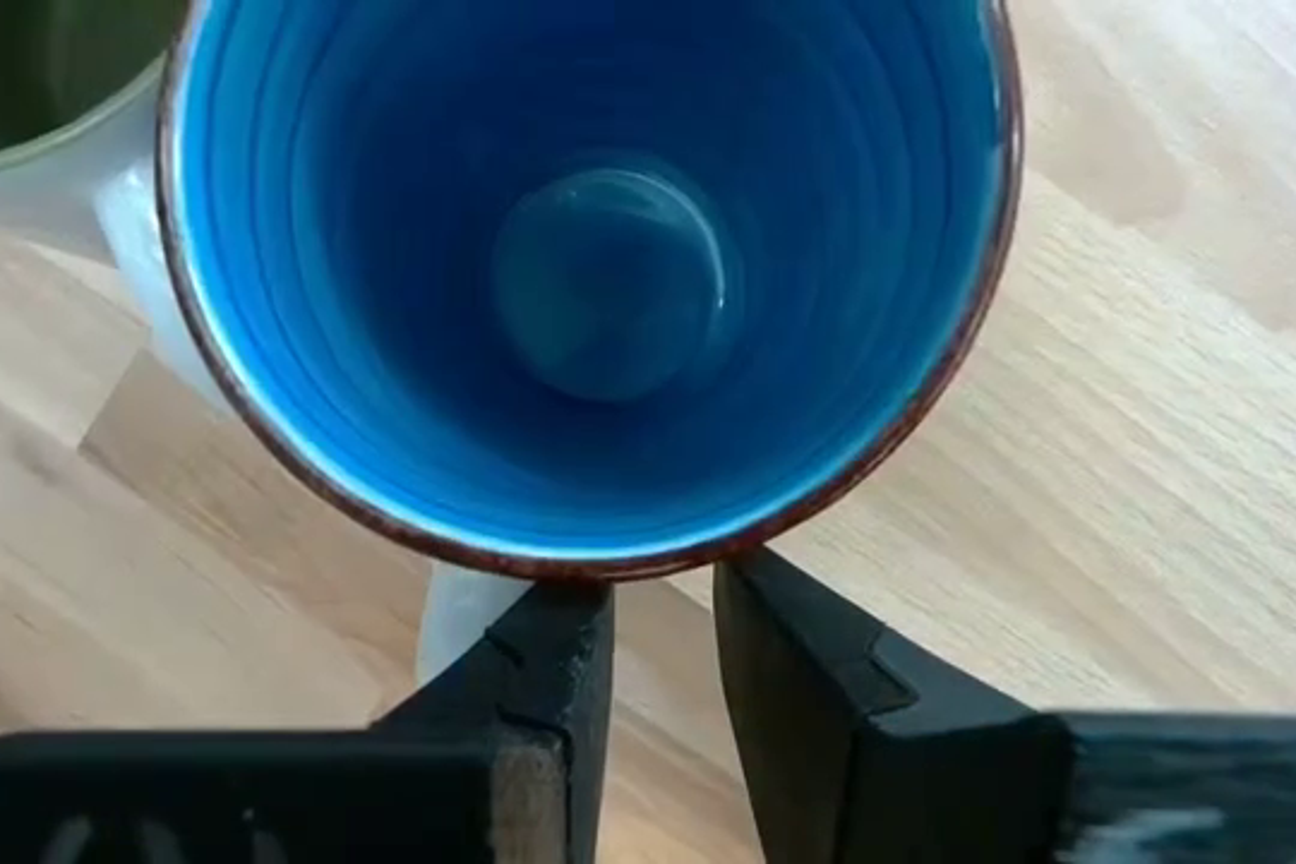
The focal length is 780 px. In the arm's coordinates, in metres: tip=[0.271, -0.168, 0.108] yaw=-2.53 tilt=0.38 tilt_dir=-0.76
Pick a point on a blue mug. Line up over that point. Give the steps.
Blue mug: at (589, 236)
Spot straight below the gripper: (656, 502)
Error right in the picture ≈ -0.015 m
Error up in the picture ≈ 0.062 m
Picture right, in the arm's axes = (cos(yaw), sin(yaw)) = (cos(-2.53), sin(-2.53)) = (-0.819, -0.574)
Picture up, in the arm's axes = (-sin(yaw), cos(yaw)) = (0.574, -0.819)
Move = error right * picture right + error up * picture up = -0.015 * (-0.819, -0.574) + 0.062 * (0.574, -0.819) = (0.048, -0.042) m
New position = tip + move = (0.271, -0.168) + (0.048, -0.042) = (0.319, -0.210) m
Length of the move = sqrt(0.048^2 + (-0.042)^2) = 0.064 m
Lined up to begin with (within 0.02 m)? 0.064 >= 0.02, so no
